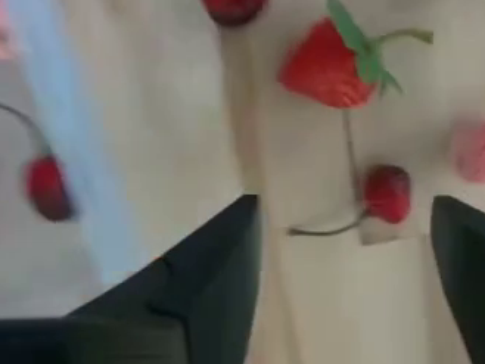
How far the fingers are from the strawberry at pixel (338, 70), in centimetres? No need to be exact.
6

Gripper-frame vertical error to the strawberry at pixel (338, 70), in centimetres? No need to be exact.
up by 2

